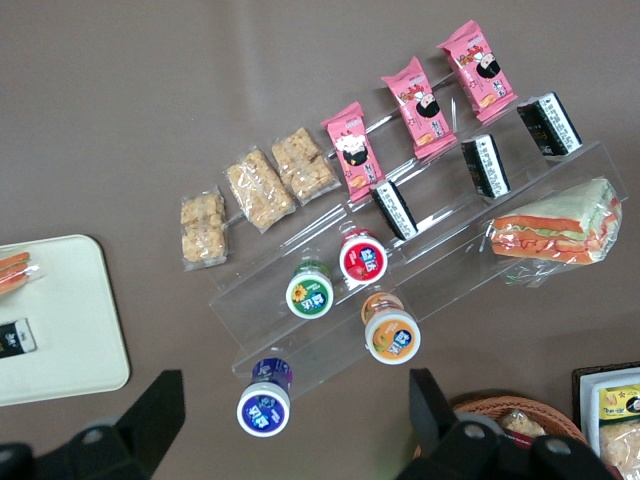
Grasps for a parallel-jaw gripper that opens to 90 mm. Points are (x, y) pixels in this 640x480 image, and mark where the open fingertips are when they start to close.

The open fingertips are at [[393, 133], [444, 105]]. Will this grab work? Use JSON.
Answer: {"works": true}

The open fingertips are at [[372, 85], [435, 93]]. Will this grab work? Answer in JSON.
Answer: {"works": true}

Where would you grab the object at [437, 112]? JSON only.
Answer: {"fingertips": [[395, 130], [440, 105]]}

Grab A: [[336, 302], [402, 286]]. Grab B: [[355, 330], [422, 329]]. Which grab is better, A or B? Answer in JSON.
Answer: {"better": "B", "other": "slips"}

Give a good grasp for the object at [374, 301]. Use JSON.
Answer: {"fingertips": [[355, 340], [421, 315]]}

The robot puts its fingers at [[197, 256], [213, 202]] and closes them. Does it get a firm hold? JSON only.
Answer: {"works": false, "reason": "too_narrow"}

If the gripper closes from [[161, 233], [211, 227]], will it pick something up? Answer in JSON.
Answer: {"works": false, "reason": "finger_hits_object"}

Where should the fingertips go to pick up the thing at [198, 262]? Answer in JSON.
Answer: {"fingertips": [[177, 233], [233, 226]]}

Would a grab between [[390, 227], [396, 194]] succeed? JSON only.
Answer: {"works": false, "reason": "too_narrow"}

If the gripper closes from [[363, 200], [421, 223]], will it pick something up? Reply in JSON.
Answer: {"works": true}

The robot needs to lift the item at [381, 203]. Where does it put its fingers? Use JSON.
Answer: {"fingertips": [[356, 198], [424, 216]]}

